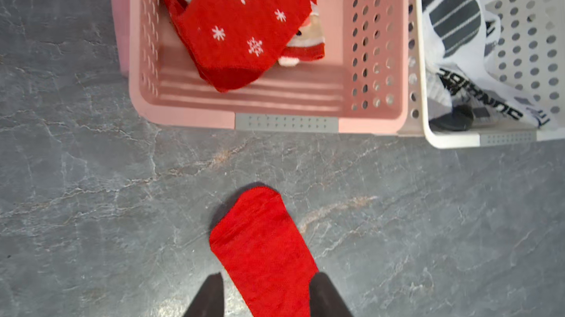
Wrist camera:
Prompt: Could the gripper sweep through the whole left half of the photo and hit the part of the white basket located at (532, 7)?
Response: No.

Prompt: Which side of the frame, left or right, holds the white basket located at (532, 7)?
Response: Right.

